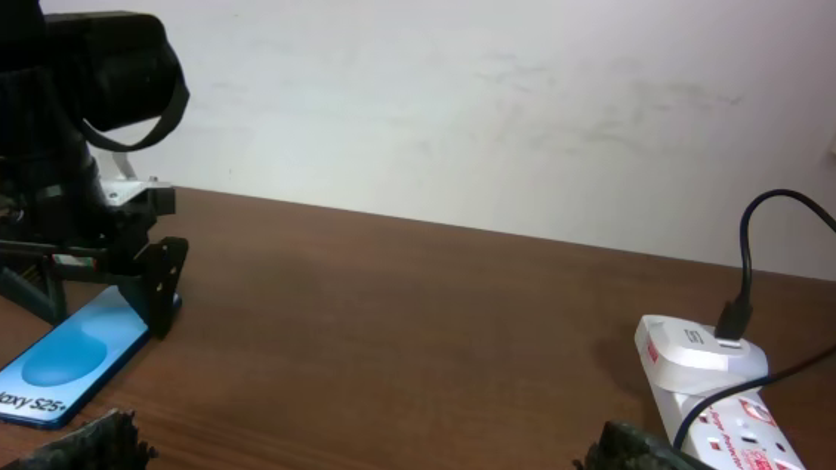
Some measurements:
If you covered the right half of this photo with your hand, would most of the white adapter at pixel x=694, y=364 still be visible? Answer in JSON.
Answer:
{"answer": "no"}
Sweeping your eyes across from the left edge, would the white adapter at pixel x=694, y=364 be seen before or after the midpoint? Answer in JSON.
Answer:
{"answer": "after"}
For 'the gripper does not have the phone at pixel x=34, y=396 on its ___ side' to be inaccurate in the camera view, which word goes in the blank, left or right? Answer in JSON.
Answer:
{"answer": "left"}
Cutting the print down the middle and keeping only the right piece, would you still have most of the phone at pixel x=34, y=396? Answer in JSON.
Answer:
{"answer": "no"}
